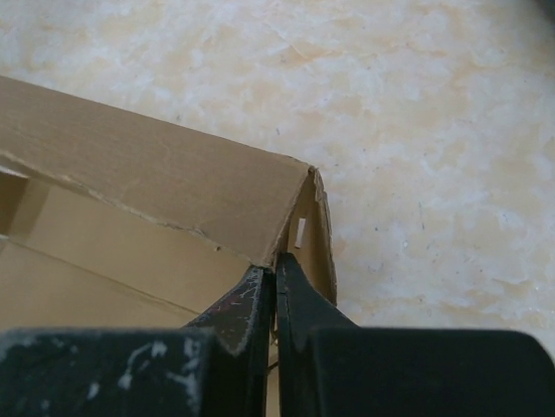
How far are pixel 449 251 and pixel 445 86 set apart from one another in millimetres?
158

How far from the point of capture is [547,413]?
3.0cm

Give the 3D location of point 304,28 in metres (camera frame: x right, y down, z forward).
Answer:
(0.028, -0.189, 0.416)

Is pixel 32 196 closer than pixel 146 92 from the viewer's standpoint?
Yes

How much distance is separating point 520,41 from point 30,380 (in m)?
0.45

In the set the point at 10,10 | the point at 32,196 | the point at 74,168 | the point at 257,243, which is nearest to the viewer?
the point at 257,243

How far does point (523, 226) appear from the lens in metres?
0.31

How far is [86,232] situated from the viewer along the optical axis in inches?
14.20

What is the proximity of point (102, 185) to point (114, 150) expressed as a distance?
0.068ft

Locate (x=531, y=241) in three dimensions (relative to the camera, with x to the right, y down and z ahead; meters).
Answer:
(0.201, 0.026, 0.306)

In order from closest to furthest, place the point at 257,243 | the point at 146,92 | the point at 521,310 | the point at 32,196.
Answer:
the point at 257,243
the point at 521,310
the point at 32,196
the point at 146,92

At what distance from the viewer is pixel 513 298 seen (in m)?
0.29

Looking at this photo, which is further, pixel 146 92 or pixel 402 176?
pixel 146 92

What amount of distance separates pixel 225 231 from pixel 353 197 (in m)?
0.22

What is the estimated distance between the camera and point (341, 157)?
0.36 meters

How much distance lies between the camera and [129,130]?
7.08 inches

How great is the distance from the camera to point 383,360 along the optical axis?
0.108 feet

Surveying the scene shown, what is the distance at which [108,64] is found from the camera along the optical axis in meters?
0.44

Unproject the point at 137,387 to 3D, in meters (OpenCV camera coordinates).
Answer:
(-0.011, 0.014, 0.031)

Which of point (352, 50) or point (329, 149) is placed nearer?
point (329, 149)

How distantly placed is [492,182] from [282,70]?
0.738 feet

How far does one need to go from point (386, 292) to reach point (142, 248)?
21.2cm

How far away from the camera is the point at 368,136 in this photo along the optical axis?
36.0cm
